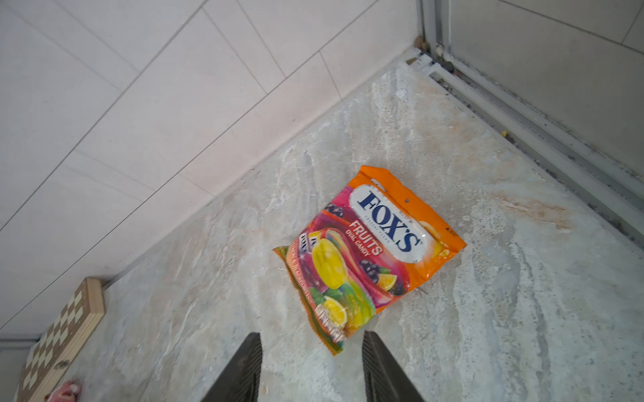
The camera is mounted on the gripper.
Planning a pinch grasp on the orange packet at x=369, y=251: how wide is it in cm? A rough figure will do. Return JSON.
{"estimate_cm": 16}

